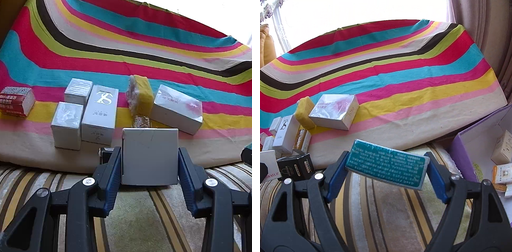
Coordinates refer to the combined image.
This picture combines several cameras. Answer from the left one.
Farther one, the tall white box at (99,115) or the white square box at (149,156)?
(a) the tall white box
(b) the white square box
(a) the tall white box

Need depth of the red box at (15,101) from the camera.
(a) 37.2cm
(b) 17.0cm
(b) 17.0cm

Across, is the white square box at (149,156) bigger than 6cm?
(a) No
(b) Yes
(a) No

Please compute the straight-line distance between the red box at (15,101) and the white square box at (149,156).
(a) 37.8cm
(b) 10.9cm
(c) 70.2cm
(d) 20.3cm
(d) 20.3cm

